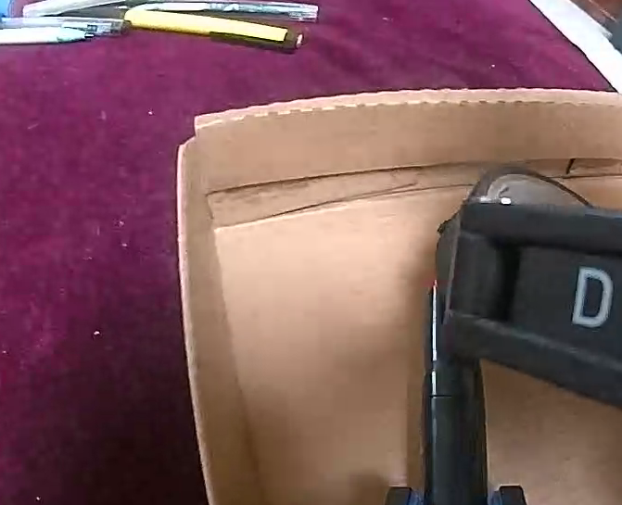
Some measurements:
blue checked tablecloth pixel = not visible
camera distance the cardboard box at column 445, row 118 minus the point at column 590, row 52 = -1.653 m
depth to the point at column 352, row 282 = 0.165 m
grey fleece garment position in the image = can't see any grey fleece garment
